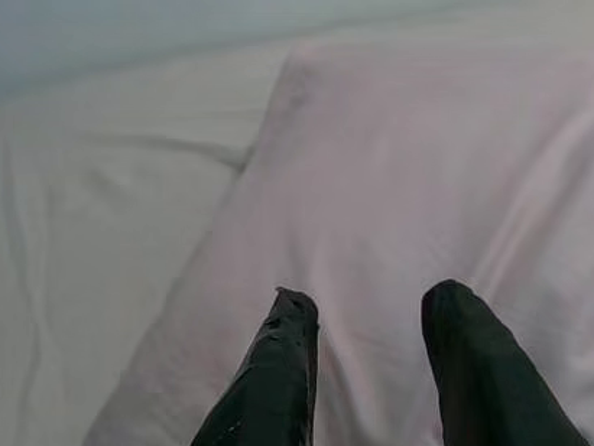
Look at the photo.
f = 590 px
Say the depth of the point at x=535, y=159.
253 mm
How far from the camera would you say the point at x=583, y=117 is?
264 mm
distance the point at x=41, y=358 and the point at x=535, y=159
352 mm
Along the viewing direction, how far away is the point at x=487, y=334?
83 mm
